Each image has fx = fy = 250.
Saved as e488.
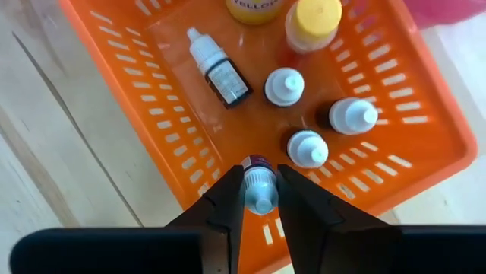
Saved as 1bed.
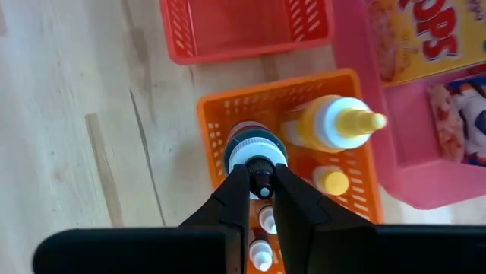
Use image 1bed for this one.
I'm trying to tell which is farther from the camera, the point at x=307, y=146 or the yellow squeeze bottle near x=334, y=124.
The point at x=307, y=146.
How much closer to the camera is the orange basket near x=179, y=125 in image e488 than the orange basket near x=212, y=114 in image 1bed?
0.054m.
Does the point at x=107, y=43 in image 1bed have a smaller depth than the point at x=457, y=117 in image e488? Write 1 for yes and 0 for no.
0
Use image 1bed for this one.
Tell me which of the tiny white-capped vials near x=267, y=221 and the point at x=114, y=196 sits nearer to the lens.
The tiny white-capped vials near x=267, y=221.
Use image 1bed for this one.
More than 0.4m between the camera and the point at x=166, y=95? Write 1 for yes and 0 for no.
0
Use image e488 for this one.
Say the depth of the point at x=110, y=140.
0.158m.
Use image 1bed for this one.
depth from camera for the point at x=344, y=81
0.172m.
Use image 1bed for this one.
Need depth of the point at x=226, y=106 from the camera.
0.185m.
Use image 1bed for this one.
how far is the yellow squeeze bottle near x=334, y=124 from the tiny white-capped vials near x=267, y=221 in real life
0.096m.
